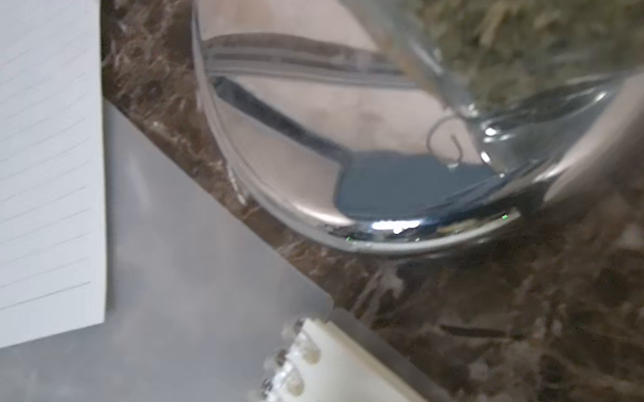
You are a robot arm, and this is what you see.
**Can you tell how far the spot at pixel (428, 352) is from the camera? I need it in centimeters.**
11.4 centimeters

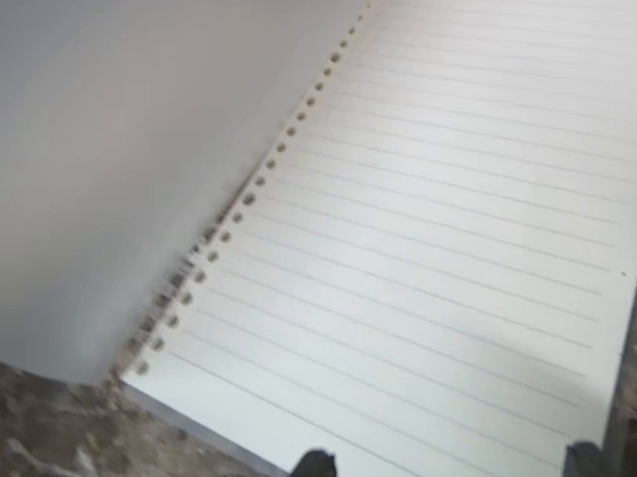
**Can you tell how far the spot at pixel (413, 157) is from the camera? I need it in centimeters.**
22.8 centimeters

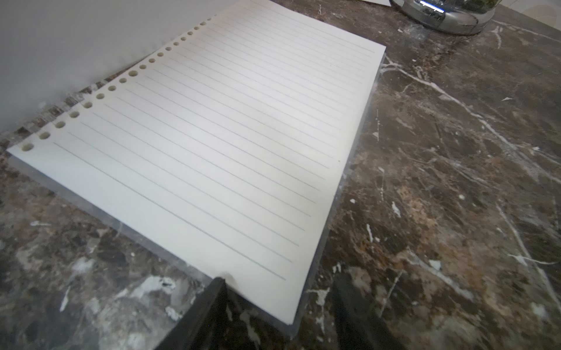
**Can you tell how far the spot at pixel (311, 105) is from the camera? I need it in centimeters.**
16.1 centimeters

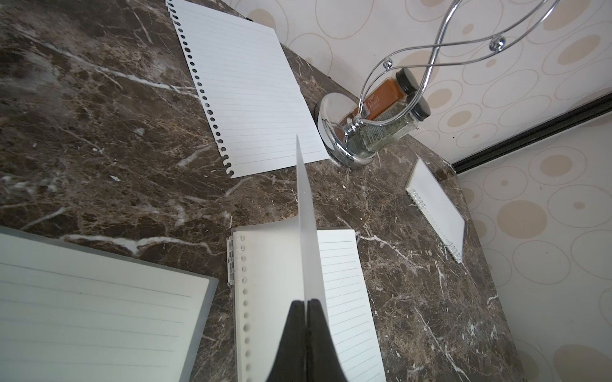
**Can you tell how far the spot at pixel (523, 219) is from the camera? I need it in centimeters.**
61.1 centimeters

